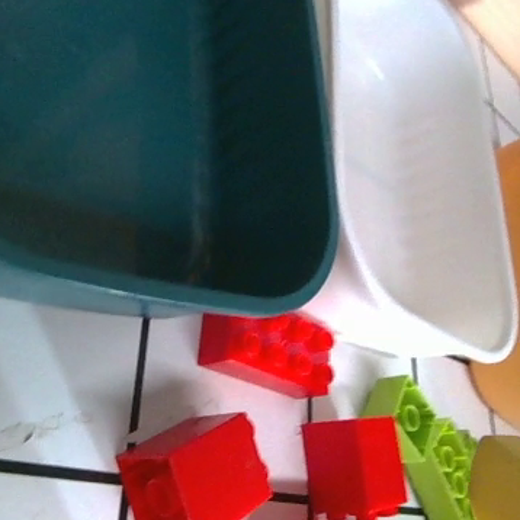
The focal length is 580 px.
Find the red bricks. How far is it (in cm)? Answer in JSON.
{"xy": [192, 478], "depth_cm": 18.4}
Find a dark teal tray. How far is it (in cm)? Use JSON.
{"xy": [86, 92], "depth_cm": 23.5}
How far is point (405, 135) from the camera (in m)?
0.43
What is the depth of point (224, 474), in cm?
19.3
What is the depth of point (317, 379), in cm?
25.5
